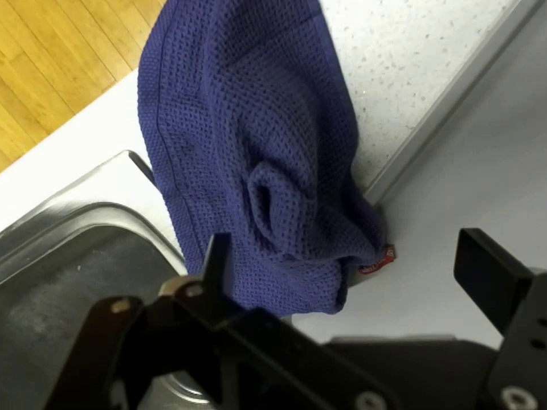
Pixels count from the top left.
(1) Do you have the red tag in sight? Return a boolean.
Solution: true
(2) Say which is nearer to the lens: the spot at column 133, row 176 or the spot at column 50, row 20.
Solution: the spot at column 133, row 176
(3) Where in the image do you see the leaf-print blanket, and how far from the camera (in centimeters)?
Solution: This image doesn't seem to have a leaf-print blanket in it.
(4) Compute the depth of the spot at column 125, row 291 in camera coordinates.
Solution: 55.6 cm
